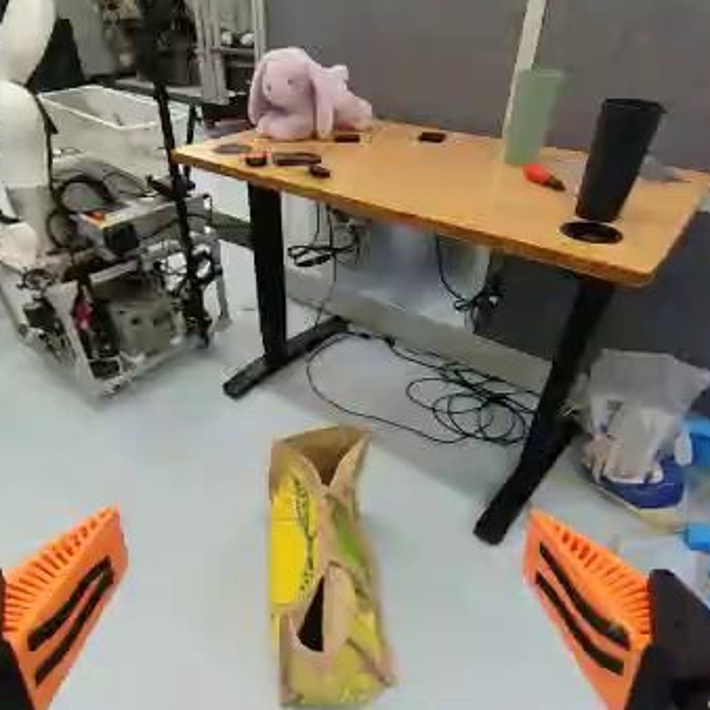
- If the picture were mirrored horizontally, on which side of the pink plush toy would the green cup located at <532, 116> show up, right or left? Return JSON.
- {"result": "left"}
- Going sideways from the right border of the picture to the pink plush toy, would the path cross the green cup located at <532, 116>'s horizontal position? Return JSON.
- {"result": "yes"}
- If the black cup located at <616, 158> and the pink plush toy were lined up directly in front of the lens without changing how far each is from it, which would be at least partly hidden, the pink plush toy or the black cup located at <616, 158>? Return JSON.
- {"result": "the pink plush toy"}
